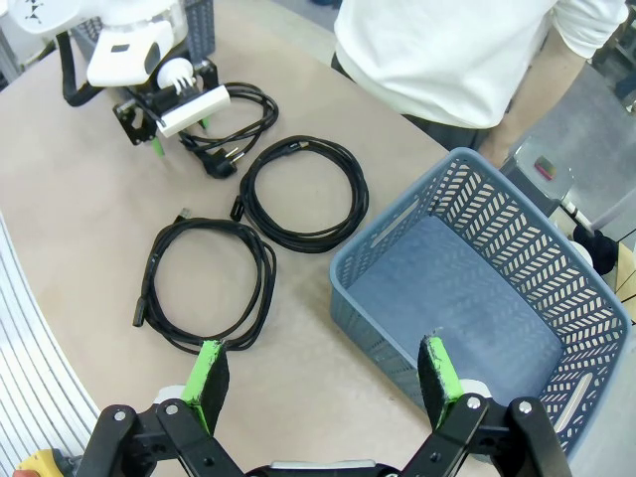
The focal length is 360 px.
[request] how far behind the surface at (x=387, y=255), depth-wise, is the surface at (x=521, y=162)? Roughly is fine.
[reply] The surface at (x=521, y=162) sits 755 millimeters further back.
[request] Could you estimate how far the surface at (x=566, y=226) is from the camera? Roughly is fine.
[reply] 1557 millimeters or so.
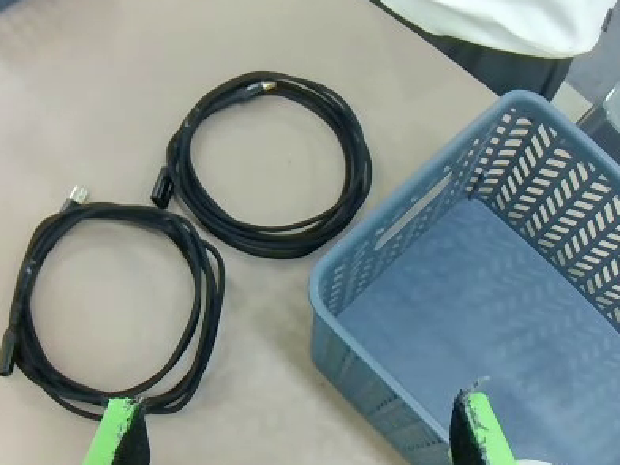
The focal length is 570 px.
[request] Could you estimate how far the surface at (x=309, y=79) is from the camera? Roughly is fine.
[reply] 517 millimeters or so.
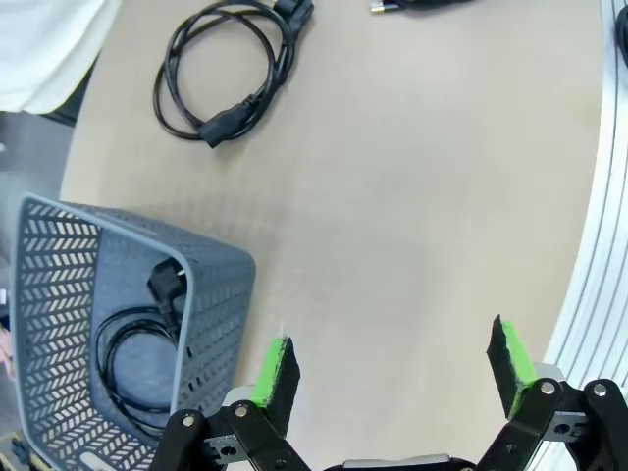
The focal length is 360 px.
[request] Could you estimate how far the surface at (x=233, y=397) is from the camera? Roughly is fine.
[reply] 106 millimeters or so.
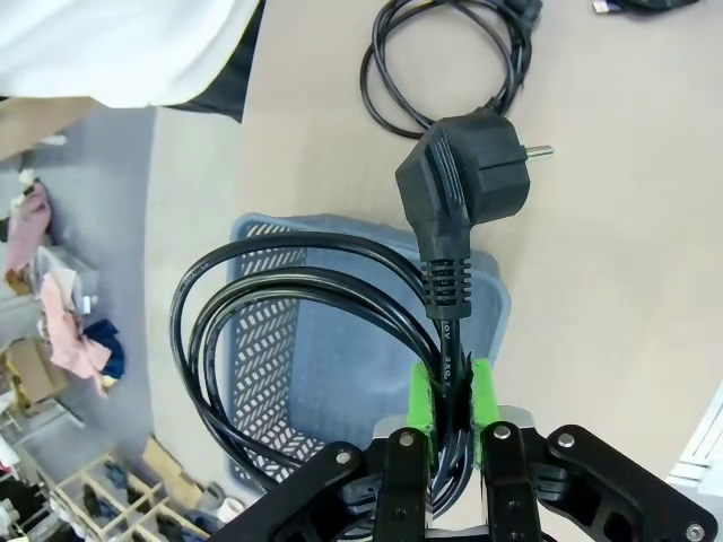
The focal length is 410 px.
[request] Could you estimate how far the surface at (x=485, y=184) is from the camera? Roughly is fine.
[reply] 109 millimeters or so.
